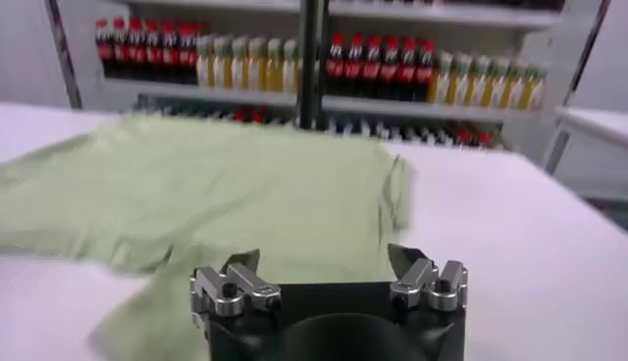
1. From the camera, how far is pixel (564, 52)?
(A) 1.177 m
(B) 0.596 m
A
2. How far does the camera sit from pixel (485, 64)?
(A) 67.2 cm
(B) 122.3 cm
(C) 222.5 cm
B
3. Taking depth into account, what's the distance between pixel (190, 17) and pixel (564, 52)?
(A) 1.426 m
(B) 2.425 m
A
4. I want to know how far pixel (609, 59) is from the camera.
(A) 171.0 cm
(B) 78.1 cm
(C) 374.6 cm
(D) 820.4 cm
A
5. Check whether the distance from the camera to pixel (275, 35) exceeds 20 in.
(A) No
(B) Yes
B
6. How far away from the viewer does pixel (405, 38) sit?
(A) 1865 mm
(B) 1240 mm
B
